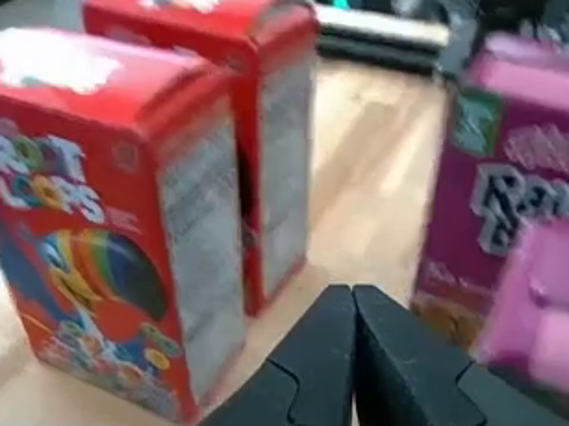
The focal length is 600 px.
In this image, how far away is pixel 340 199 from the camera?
22.29 inches

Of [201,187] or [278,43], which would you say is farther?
[278,43]

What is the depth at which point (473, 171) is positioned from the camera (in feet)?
0.57

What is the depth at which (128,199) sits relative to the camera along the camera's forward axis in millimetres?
157

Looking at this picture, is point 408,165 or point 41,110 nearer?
point 41,110

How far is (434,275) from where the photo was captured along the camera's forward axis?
0.20m

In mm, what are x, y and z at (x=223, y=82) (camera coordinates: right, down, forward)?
(-17, -37, 170)

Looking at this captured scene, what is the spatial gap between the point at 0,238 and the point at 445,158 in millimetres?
142

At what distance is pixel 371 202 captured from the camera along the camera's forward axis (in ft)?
1.84

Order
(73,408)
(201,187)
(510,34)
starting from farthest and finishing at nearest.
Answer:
(510,34) → (73,408) → (201,187)

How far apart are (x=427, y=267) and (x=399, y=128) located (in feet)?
1.61

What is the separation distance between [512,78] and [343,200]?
40.4 centimetres

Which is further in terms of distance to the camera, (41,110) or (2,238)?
(2,238)

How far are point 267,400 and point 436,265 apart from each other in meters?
0.14

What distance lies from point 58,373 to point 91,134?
12.3cm

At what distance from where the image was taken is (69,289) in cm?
19.5

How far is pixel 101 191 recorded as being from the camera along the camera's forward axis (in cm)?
16.0

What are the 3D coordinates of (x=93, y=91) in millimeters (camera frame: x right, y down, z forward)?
(-48, -31, 152)

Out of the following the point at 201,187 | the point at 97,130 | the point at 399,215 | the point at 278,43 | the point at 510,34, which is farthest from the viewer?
the point at 510,34

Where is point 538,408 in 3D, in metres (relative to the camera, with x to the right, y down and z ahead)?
(0.027, 0.021, 0.062)

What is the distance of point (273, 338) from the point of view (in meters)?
0.24

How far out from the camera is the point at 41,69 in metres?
0.16

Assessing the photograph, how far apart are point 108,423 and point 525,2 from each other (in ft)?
2.15
